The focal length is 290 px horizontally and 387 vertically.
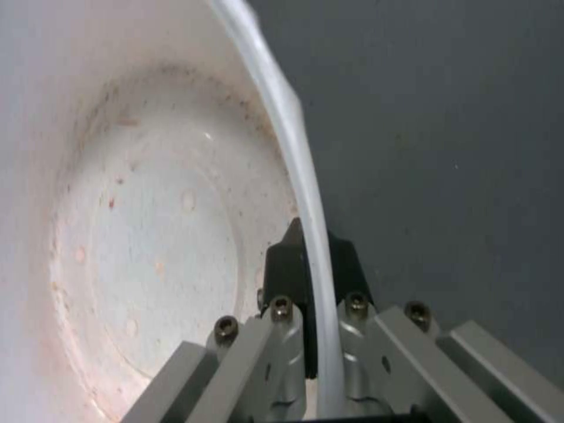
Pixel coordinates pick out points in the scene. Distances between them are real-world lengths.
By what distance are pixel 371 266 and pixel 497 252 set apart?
7.9cm

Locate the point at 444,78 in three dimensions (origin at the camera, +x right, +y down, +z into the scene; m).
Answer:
(0.082, -0.051, 0.144)

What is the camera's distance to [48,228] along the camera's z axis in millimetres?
192

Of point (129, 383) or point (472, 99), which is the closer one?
point (472, 99)

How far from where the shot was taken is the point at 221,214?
0.188 m

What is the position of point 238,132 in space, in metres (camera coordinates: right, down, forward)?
(-0.027, -0.037, 0.178)

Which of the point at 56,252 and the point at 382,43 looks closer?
the point at 382,43

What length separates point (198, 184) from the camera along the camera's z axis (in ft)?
0.620

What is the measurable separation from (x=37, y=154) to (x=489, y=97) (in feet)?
0.858

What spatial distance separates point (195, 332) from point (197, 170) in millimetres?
80

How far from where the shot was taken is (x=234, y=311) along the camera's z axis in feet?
0.607

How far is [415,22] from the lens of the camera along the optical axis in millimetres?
145

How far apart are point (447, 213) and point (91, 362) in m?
0.241

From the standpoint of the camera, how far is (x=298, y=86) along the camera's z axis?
0.170 metres

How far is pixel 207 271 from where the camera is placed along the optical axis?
0.622ft

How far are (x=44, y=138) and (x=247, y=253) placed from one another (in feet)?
0.454

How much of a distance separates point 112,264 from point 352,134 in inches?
6.78

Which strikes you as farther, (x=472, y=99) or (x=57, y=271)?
(x=57, y=271)

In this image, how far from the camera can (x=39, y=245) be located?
0.189m

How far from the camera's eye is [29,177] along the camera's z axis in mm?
179

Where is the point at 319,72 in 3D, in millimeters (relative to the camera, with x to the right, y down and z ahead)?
(21, -60, 164)
